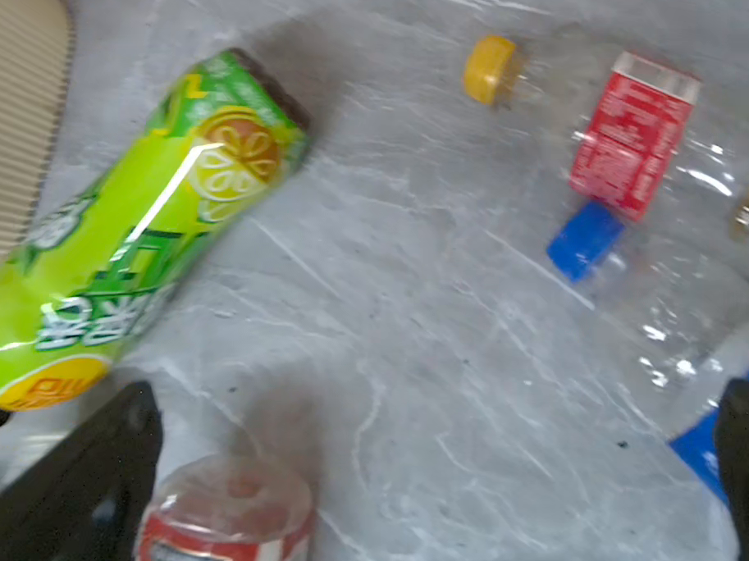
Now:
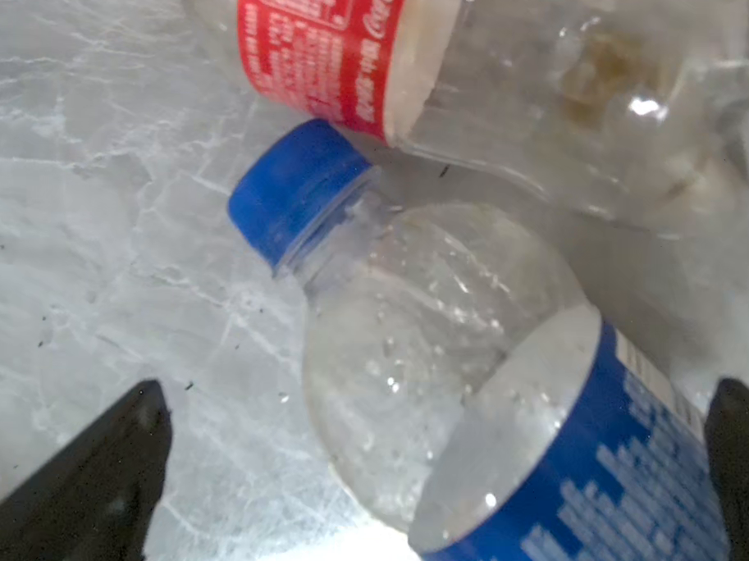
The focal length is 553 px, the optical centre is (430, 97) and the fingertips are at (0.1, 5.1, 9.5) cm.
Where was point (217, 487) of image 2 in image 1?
[475, 434]
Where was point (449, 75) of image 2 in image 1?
[678, 186]
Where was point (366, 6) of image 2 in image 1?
[656, 141]
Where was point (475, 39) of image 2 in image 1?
[693, 171]
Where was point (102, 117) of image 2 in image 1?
[431, 185]
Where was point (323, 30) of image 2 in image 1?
[629, 150]
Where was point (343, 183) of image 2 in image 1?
[615, 235]
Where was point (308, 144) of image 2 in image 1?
[599, 211]
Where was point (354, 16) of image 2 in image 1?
[649, 146]
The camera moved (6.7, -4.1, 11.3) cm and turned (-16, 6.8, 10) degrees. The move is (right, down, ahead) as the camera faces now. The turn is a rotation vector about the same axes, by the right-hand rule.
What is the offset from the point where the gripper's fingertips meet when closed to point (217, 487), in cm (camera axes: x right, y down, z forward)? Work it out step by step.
Match in image 1: (475, 434)
Lens distortion: small
With the camera's turn undone = (475, 434) rotated by (16, -6.8, -10) degrees = (446, 242)
Shift in y = 242 - 487 = -245 px
Pixels from centre = 242 - 97 = 145 px
Depth = (focal length * move down - pixels from centre * move ahead) / shift = (553 * (-4.1) - 145 * 11.3) / (-245) = (-2267.3 - 1638.5) / (-245) = -3905.8 / (-245) = 15.9 cm
Right of the camera: about -6.2 cm
Down from the camera: about 10.5 cm
From the fingertips = (right, down, depth) - fingertips = (-6.2, 10.5, 15.9) - (0.1, 5.1, 9.5) = (-6.3, 5.4, 6.4) cm
Would closing now pinch that exact spot? no
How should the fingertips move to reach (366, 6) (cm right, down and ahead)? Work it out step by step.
Match in image 1: (656, 141)
Lens distortion: small
With the camera's turn undone = (656, 141) rotated by (16, -6.8, -10) degrees = (578, -47)
Shift in x = 578 - 366 = 212 px
Pixels from centre = 578 - 430 = 148 px
Depth = (focal length * move right - pixels from centre * move ahead) / shift = (553 * 6.7 - 148 * 11.3) / 212 = (3705.1 - 1672.4) / 212 = 2032.7 / 212 = 9.6 cm
Right of the camera = (x - centre x) * depth / focal length = (366 - 430) * 9.6 / 553 = -1.1 cm
Down from the camera = (y - centre y) * depth / focal length = (6 - 97) * 9.6 / 553 = -1.6 cm
From the fingertips = (right, down, depth) - fingertips = (-1.1, -1.6, 9.6) - (0.1, 5.1, 9.5) = (-1.2, -6.7, 0.1) cm
Would closing now pinch that exact spot? no
